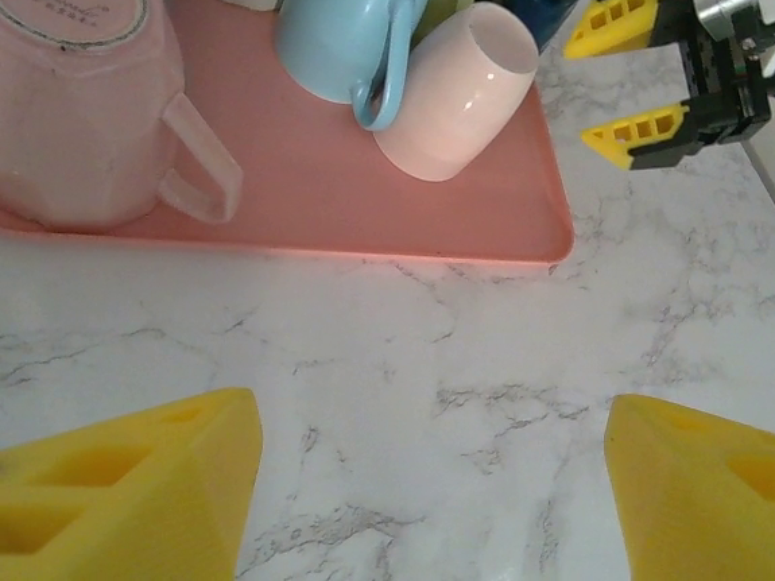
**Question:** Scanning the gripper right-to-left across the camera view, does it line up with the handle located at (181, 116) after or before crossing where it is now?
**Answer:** After.

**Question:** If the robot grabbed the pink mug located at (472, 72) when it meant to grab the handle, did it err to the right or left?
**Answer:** Right.

